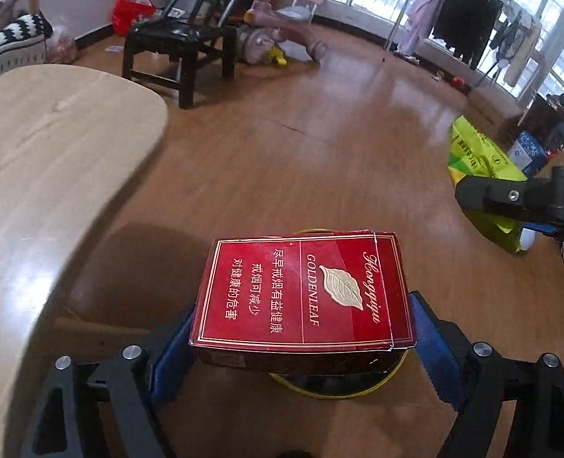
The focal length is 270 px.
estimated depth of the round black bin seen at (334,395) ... 10.5 inches.
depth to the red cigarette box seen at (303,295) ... 4.1 inches.
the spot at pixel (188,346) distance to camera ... 3.7 inches.
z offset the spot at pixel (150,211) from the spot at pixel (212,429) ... 9.6 inches.
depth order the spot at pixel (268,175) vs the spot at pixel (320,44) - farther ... The spot at pixel (320,44).
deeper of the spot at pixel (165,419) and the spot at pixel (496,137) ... The spot at pixel (496,137).
